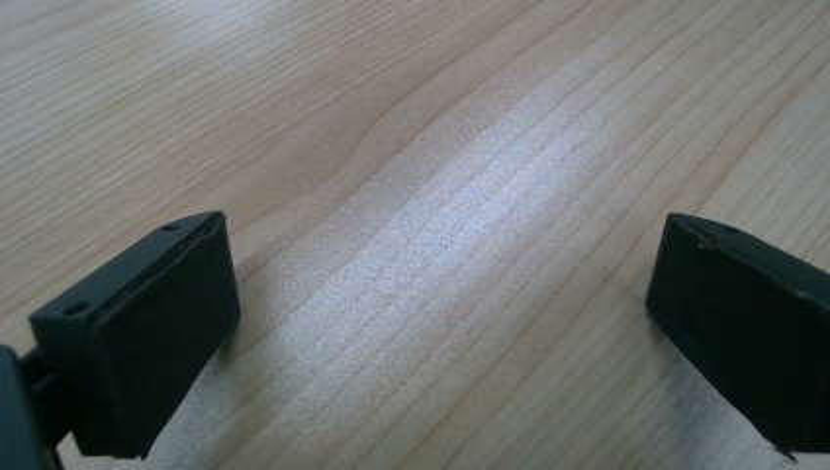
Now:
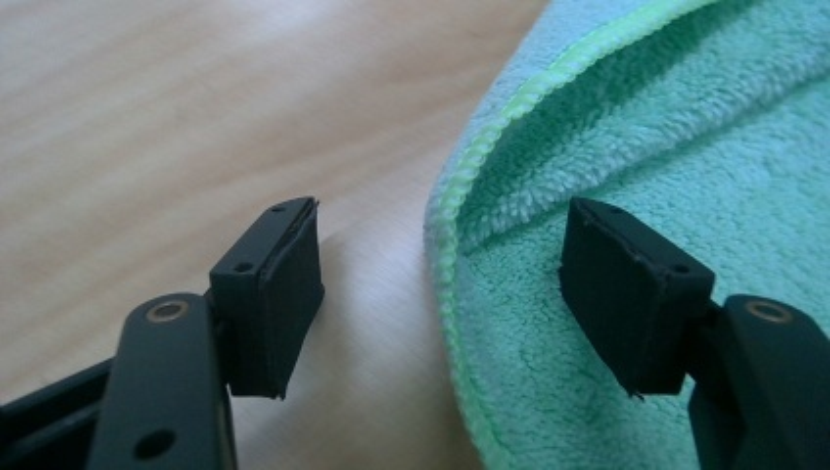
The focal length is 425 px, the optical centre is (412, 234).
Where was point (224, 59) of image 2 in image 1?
out of view
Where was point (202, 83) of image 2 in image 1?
out of view
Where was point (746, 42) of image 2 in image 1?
out of view
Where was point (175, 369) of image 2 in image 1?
on the gripper
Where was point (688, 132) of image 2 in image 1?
out of view
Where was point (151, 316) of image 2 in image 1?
on the gripper
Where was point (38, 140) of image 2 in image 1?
out of view
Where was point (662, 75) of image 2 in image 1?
out of view
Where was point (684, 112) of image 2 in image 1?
out of view
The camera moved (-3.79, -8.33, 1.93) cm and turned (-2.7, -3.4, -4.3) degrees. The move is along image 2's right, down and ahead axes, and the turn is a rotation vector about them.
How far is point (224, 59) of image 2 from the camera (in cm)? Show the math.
Same point in image 1: out of view, so can't triangulate
Depth by eye ≈ 13.4 cm
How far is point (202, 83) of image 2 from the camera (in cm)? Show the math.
Same point in image 1: out of view, so can't triangulate
Depth by eye ≈ 13.1 cm
